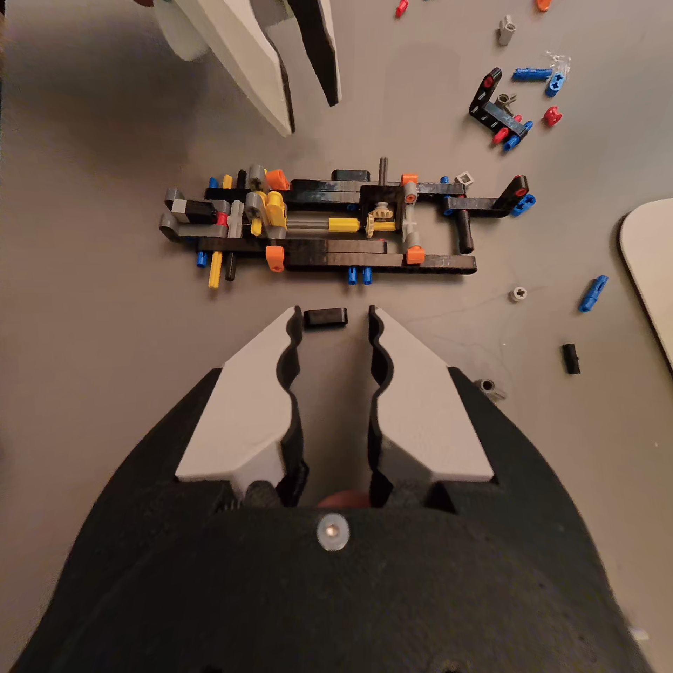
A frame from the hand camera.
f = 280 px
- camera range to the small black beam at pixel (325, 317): 150 millimetres.
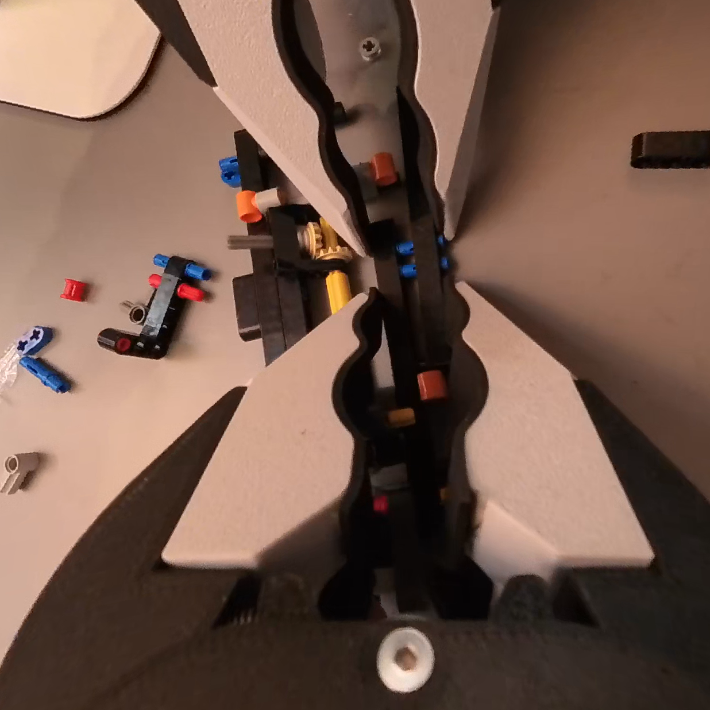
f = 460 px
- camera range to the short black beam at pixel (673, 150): 123 millimetres.
